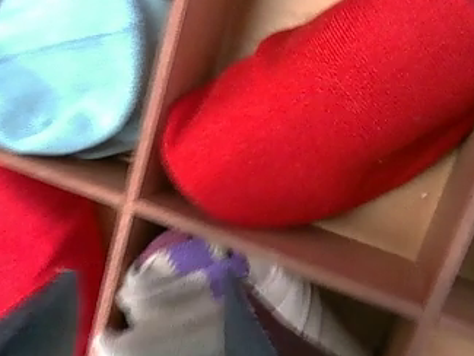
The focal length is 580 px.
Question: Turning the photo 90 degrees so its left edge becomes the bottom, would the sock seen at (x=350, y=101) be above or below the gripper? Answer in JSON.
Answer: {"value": "above"}

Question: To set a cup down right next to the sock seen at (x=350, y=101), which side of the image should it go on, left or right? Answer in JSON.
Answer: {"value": "right"}

